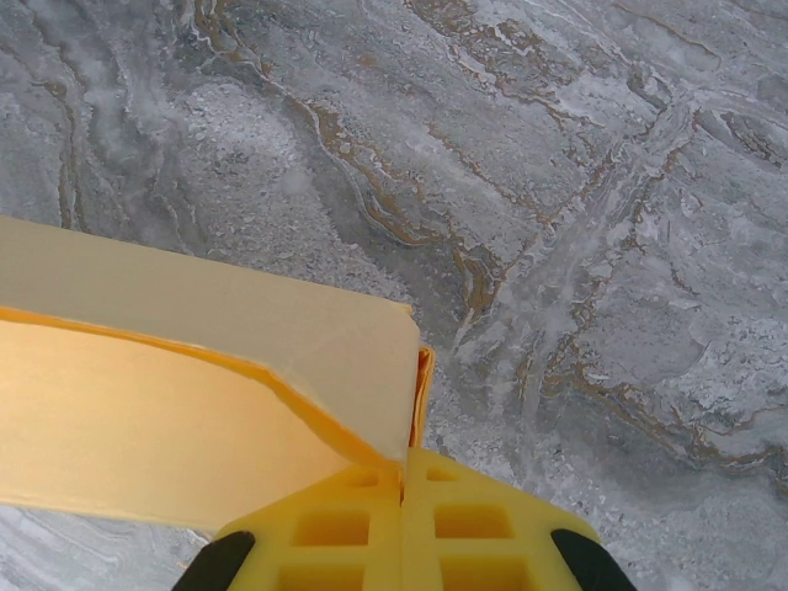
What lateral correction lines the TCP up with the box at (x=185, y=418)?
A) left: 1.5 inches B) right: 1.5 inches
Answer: A)
